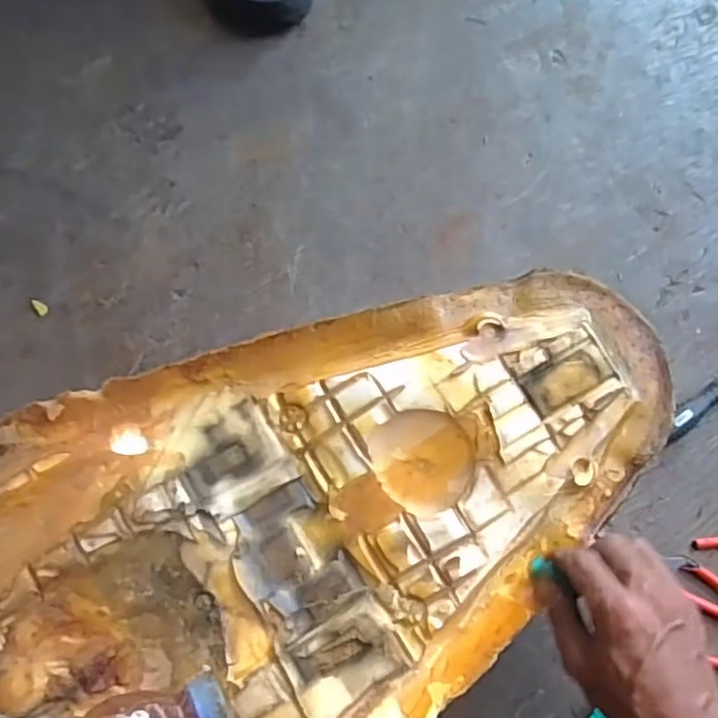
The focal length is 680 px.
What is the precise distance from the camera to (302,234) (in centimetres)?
68.7

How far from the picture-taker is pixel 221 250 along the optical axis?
27.08 inches

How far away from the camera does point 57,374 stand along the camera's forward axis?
65.6 centimetres

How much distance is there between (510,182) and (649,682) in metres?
0.488

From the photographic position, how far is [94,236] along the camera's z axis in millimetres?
701

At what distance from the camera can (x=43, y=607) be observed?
45.4cm

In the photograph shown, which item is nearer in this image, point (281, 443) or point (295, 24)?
point (281, 443)

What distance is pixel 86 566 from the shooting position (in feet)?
1.505

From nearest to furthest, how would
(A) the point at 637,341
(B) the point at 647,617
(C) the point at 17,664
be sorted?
(B) the point at 647,617
(C) the point at 17,664
(A) the point at 637,341

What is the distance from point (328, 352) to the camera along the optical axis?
20.34 inches

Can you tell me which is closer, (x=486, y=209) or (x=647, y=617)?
(x=647, y=617)

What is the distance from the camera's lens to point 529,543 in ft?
1.552

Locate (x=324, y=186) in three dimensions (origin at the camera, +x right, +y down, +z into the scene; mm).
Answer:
(-31, -166, 704)

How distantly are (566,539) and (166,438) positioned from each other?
29.7cm

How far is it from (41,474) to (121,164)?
0.365m

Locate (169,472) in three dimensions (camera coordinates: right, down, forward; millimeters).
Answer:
(-132, 82, 480)

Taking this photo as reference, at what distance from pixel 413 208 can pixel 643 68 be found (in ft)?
0.949

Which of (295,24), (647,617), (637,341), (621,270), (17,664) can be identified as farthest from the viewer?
(295,24)

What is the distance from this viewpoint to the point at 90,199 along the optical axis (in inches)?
28.14

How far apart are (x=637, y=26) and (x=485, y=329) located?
1.507 ft

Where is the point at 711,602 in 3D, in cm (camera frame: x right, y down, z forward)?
(30.0, 20.7, 54.0)

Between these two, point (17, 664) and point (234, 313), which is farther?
point (234, 313)

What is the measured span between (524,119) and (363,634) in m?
0.537
